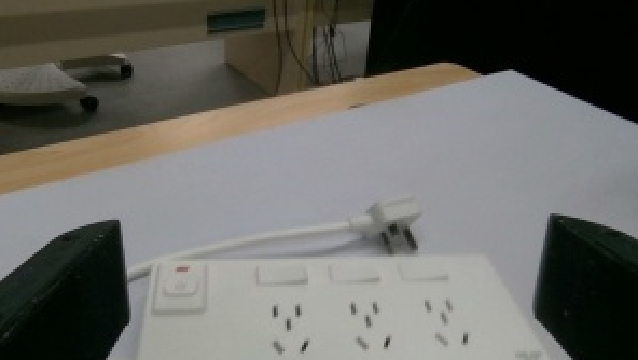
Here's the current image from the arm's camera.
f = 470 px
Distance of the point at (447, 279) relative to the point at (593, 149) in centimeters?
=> around 31.8 cm
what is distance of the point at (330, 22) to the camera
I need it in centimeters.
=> around 180.8 cm
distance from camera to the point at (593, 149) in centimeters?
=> around 51.1 cm
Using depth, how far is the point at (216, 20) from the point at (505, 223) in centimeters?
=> around 136.9 cm
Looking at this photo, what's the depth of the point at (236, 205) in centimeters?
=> around 36.3 cm
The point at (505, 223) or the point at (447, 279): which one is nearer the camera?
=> the point at (447, 279)
